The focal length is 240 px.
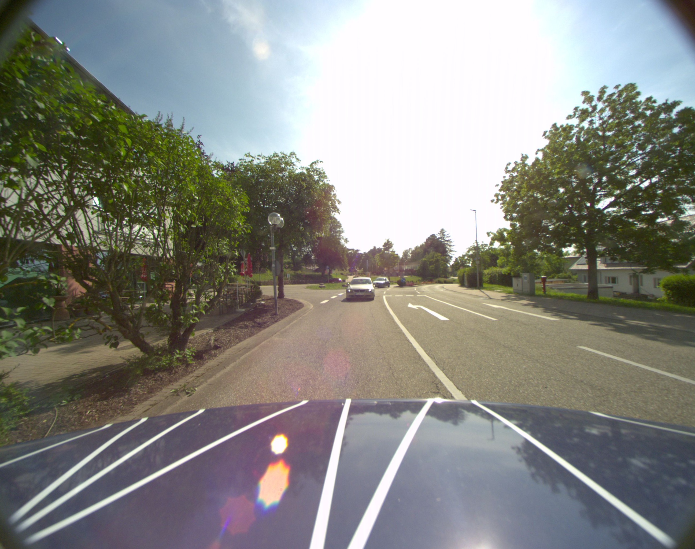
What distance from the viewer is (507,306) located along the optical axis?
11980mm

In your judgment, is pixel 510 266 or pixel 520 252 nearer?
pixel 520 252

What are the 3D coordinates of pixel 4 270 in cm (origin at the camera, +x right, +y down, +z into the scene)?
(-289, -6, 205)

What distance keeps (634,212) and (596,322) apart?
21.3ft

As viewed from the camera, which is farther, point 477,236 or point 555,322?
point 477,236

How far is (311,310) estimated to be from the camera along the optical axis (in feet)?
38.3

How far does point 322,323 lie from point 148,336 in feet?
16.5

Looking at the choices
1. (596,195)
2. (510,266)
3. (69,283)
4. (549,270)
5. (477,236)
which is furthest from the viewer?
(549,270)

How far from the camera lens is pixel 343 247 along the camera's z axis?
7229 centimetres

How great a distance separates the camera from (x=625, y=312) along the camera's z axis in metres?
8.98

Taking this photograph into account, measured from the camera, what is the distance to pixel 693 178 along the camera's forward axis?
998 centimetres

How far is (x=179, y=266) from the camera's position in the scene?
3.84 metres

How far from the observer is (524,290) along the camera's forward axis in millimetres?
16040

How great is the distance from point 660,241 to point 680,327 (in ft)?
19.5

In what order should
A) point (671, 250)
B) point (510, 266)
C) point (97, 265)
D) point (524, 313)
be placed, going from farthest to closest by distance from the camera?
point (510, 266) → point (671, 250) → point (524, 313) → point (97, 265)

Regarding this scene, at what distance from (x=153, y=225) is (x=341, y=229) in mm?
71902

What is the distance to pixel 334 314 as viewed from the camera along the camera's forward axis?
408 inches

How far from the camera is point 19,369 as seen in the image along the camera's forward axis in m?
2.00

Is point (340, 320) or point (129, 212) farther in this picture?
point (340, 320)

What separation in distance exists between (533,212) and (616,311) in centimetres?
723

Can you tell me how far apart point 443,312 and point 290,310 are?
667 centimetres

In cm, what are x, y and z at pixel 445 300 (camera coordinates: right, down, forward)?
(593, 144, 1501)

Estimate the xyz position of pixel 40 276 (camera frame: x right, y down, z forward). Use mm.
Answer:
(-3407, -8, 2696)
